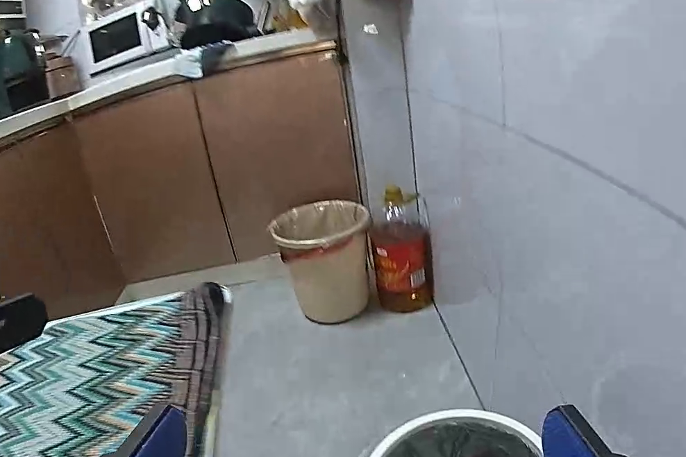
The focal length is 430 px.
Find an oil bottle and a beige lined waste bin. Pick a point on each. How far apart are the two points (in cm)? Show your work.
Oil bottle: at (400, 238), depth ≈ 113.4 cm
Beige lined waste bin: at (330, 294), depth ≈ 116.3 cm
Offset across the image ≈ 24.0 cm
Depth offset = 116.3 - 113.4 = 2.9 cm
Distance = √(offset across the image² + depth offset²) = √(24.0² + 2.9²) = 24.2 cm
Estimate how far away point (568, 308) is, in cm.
46.5
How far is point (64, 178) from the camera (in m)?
1.050
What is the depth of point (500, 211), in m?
0.618
